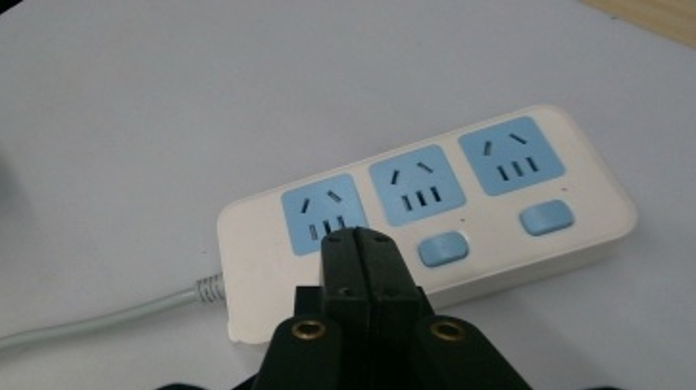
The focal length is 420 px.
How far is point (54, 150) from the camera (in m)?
0.291
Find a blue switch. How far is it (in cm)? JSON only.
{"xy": [546, 216], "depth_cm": 16.3}
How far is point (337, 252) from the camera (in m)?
0.095
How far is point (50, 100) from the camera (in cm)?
31.7
